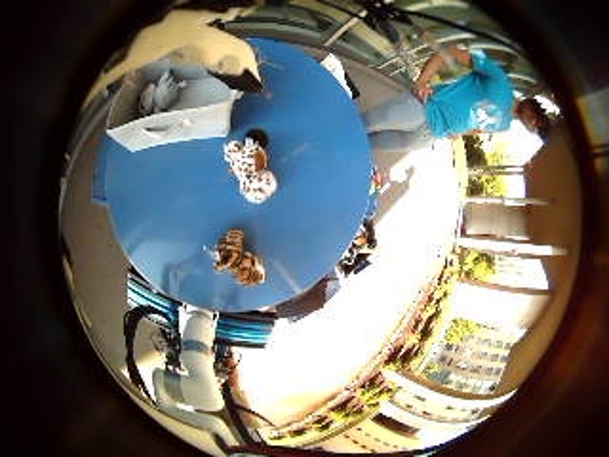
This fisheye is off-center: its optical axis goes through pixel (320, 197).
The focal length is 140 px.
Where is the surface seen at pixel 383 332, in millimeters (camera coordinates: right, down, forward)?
(1620, 2916, 2616)

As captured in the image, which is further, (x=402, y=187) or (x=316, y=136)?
(x=402, y=187)

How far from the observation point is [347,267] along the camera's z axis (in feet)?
4.135

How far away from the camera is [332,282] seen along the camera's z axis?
936 millimetres

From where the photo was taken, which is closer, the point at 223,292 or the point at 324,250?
the point at 223,292

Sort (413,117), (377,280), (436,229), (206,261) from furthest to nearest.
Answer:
(436,229), (377,280), (413,117), (206,261)

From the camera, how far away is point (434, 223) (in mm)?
3794

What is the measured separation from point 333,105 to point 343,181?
0.330m

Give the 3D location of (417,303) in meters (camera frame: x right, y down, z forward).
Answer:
(3.189, 2.887, 3.423)

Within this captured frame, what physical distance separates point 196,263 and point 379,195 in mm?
2219

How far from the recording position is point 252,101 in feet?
1.142

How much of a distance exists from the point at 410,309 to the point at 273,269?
16.003 ft

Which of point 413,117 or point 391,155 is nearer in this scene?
point 413,117

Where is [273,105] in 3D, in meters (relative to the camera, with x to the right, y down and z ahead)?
(-0.142, -0.345, 0.385)

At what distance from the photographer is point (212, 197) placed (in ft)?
1.056

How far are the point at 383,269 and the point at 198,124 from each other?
282.5 centimetres

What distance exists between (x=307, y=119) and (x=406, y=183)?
2829mm

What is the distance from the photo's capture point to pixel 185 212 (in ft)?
0.932

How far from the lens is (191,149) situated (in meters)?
0.277

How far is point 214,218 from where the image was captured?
327 mm

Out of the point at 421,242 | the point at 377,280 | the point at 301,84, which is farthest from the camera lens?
the point at 421,242

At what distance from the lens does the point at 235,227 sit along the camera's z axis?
36.0 cm

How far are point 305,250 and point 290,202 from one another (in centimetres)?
17.1
